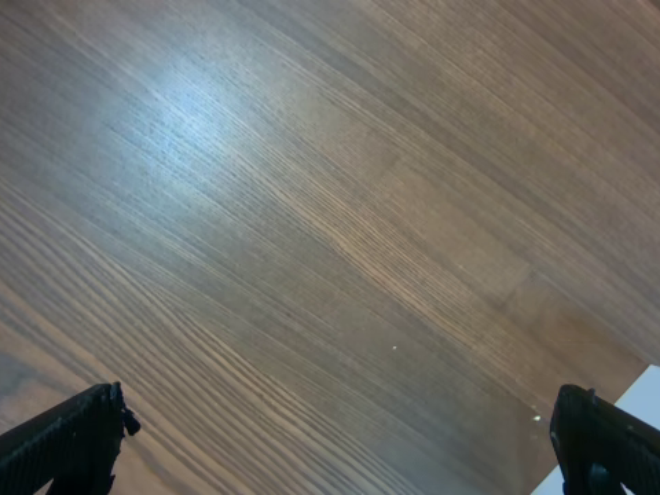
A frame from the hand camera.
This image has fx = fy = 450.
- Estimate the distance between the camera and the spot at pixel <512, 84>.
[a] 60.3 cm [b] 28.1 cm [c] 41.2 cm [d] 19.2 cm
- c
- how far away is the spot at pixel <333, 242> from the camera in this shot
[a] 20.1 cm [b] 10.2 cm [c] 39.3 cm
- c
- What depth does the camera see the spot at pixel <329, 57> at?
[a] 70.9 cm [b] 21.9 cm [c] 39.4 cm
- c
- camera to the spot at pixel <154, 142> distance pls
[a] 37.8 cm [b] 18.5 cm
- a
